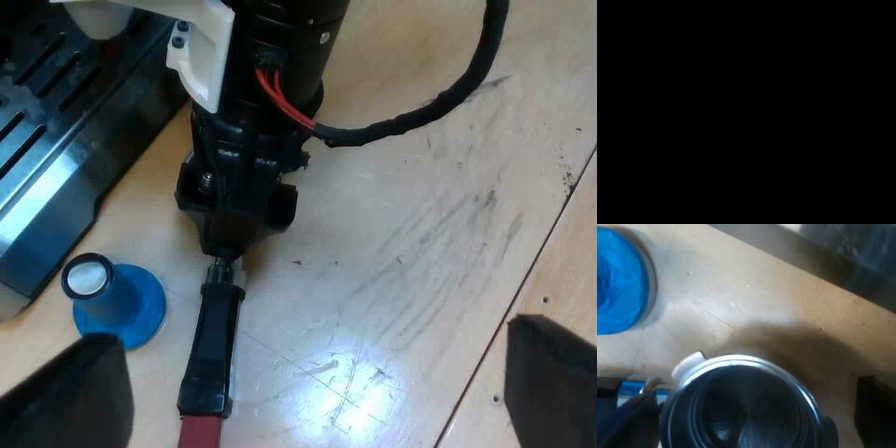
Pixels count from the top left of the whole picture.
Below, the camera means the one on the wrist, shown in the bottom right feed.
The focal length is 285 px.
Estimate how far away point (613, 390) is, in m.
0.130
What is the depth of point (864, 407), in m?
0.110
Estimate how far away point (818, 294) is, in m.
0.122
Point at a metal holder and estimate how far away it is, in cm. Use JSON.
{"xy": [742, 406], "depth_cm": 12.5}
